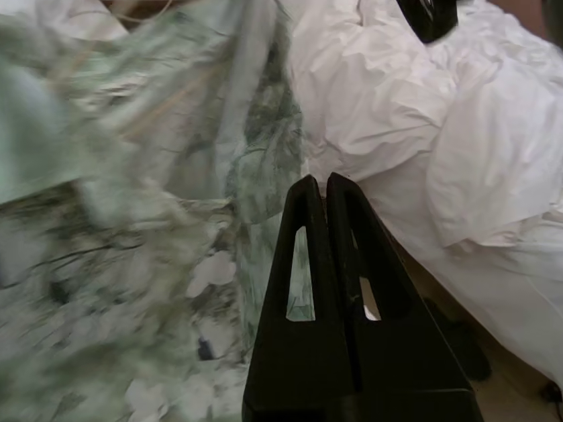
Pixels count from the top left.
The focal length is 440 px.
The distance between the camera and the surface at <380, 33> comes out to 1.070 metres.
The distance from the surface at <380, 33> to the surface at <525, 334> is 0.768 metres.
In camera coordinates, the surface at <525, 334> has a depth of 0.921 metres.
